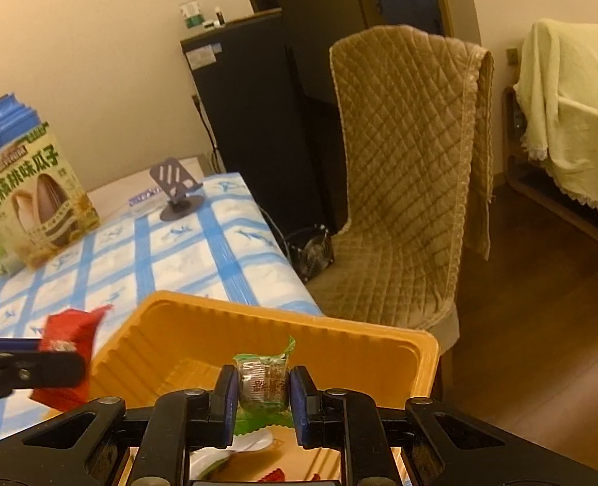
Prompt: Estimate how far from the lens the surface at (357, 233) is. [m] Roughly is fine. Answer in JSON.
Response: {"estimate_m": 1.06}

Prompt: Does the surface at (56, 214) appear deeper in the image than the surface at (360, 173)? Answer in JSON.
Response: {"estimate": false}

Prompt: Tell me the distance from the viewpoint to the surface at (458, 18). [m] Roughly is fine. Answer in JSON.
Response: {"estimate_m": 1.56}

